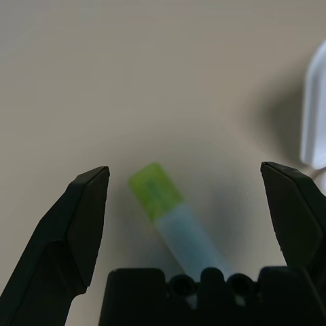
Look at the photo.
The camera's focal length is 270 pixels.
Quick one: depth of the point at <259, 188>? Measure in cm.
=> 18.6
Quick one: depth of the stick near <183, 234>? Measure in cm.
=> 17.3
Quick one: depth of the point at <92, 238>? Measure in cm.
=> 9.9
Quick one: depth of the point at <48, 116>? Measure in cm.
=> 22.3
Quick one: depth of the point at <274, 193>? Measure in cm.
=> 10.7
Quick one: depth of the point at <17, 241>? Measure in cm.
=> 18.7
